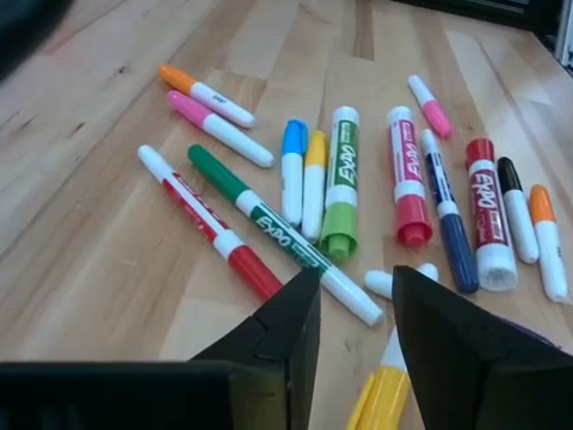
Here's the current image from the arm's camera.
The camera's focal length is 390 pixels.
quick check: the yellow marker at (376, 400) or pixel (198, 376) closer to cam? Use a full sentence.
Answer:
Of the yellow marker at (376, 400) and pixel (198, 376), nearest the camera position is pixel (198, 376).
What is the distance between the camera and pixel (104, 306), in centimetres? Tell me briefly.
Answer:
Pixel (104, 306) sits 15.8 cm from the camera.
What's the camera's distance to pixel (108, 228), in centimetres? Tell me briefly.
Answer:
From the lens, pixel (108, 228) is about 18.5 cm away.
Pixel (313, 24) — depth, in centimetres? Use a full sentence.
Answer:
The distance between the camera and pixel (313, 24) comes out to 40.6 cm.
